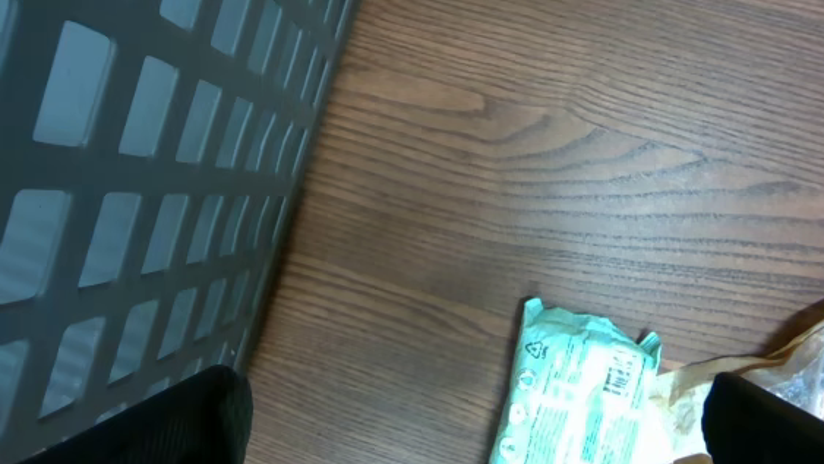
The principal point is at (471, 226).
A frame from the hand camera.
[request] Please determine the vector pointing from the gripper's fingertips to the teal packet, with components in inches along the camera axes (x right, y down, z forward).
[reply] (2.5, 1.8, 6.4)
